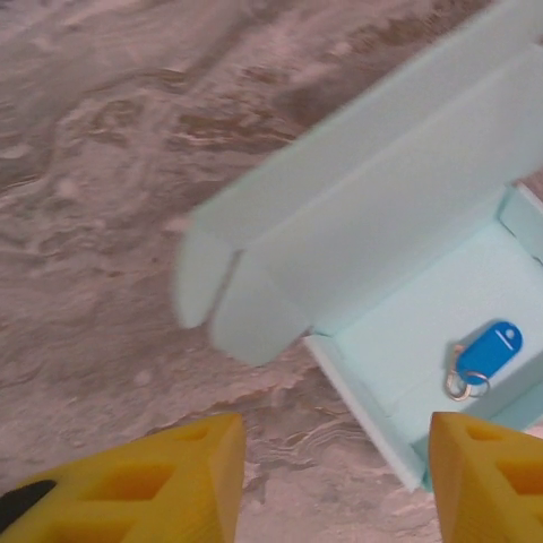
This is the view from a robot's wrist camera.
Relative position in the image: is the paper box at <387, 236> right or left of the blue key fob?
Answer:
Left
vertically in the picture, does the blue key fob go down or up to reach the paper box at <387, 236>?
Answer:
Up
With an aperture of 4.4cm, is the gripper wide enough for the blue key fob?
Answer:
Yes
